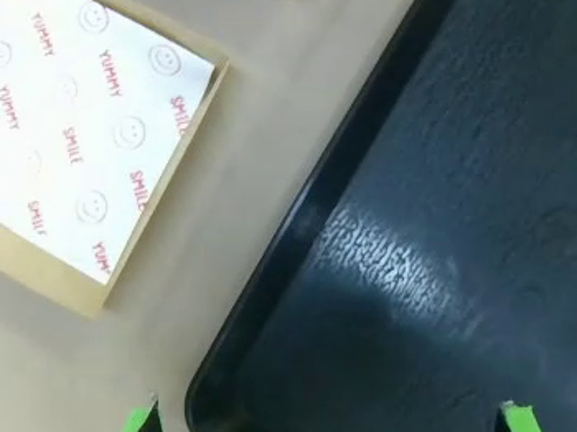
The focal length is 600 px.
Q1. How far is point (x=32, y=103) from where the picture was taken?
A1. About 301 millimetres

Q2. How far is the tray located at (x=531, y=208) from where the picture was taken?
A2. About 297 millimetres

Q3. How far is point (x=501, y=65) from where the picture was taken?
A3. About 297 millimetres

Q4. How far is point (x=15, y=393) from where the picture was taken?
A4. About 306 millimetres

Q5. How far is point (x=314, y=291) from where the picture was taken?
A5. About 299 millimetres

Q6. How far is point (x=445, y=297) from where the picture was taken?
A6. About 298 millimetres

